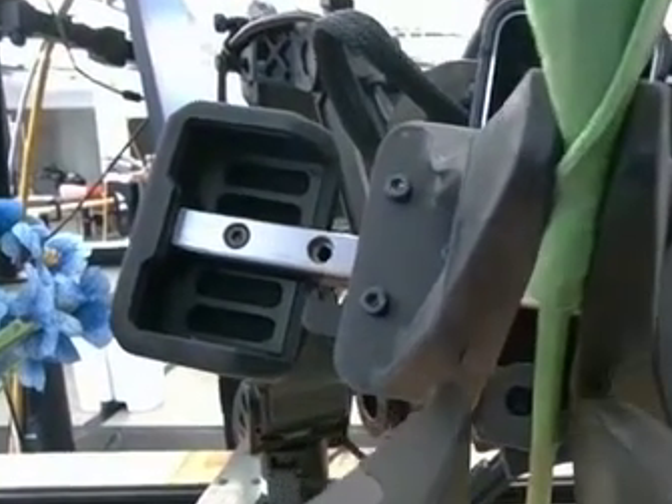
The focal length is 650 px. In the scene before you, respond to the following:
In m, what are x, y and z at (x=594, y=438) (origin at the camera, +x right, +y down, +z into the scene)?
(0.035, 0.026, 0.083)

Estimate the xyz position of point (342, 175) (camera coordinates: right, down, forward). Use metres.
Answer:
(0.002, -0.019, 0.170)

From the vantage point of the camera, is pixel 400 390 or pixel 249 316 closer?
pixel 400 390

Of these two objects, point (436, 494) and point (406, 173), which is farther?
point (406, 173)

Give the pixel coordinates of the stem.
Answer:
[540,472]

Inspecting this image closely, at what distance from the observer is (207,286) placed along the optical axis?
0.168 metres

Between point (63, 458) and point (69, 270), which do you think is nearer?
point (69, 270)

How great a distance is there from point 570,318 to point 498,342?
1.4 cm

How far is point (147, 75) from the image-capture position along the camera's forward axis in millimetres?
824

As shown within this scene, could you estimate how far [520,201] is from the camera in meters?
0.079

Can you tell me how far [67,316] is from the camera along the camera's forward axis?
0.928 feet

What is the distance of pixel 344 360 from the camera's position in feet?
0.425

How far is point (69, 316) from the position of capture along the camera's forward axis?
0.931 ft

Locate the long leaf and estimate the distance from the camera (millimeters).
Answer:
[572,191], 79 millimeters

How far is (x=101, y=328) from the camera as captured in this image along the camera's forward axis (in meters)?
0.292

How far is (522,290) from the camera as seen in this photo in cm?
9.0

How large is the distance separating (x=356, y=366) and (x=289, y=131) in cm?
6.3

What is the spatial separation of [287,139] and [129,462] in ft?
2.055

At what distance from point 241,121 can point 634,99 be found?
0.108m
